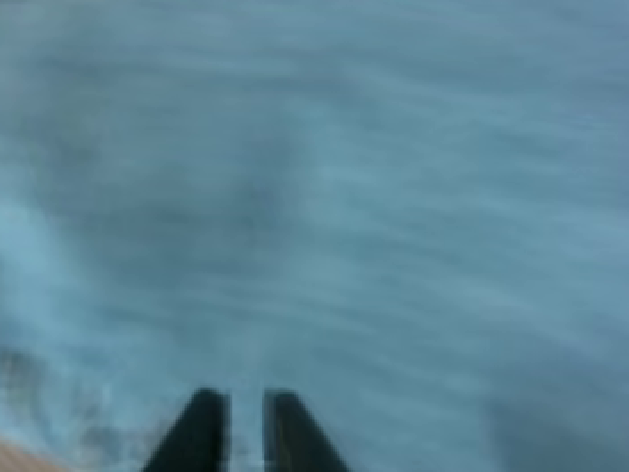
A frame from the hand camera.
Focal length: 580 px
How much further along its pointing direction must the tool tip go to reach the level of the deep blue garment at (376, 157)? I need it in centimetres.
About 12.5 centimeters, forward only.
The deep blue garment is on the left or the right of the end effector?
Easy: right.
